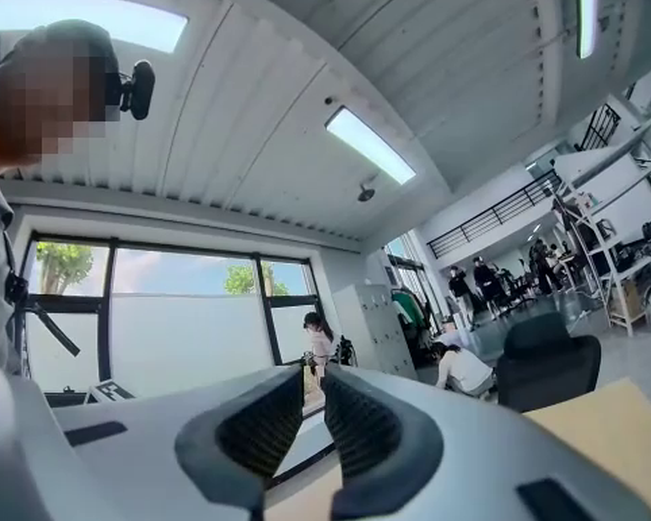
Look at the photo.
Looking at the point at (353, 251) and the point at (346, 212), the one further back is the point at (353, 251).
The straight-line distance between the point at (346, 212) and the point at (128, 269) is 2.86 metres.
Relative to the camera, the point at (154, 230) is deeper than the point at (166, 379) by 0.24 metres.
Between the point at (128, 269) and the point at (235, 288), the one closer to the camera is the point at (128, 269).
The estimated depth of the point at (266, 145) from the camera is 1.66 metres.
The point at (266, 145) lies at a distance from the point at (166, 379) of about 2.38 metres.
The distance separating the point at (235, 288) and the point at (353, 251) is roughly 2.32 metres.
